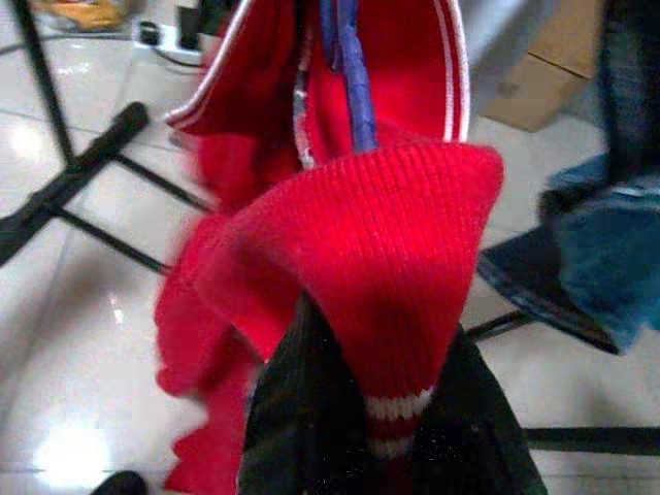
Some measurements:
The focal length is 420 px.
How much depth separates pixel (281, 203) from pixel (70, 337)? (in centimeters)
59.2 cm
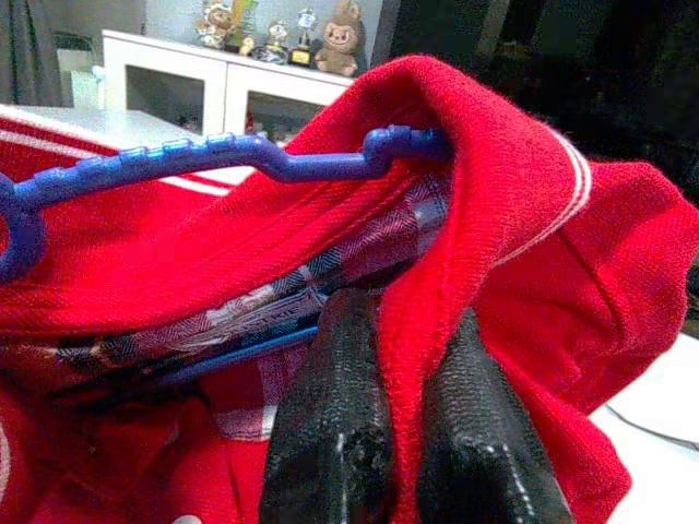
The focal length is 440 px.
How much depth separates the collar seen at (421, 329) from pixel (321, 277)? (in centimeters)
3.9 cm
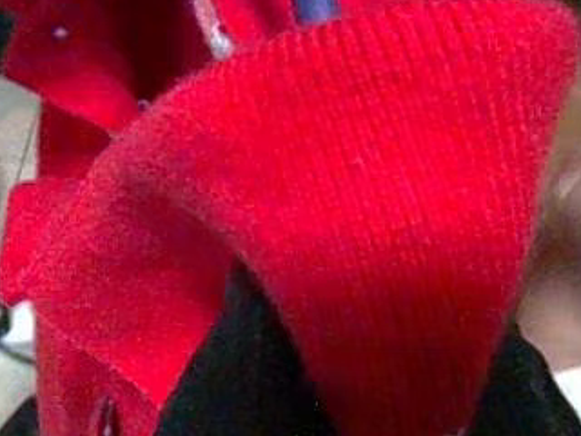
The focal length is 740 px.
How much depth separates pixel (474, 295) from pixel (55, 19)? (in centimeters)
10.9 cm
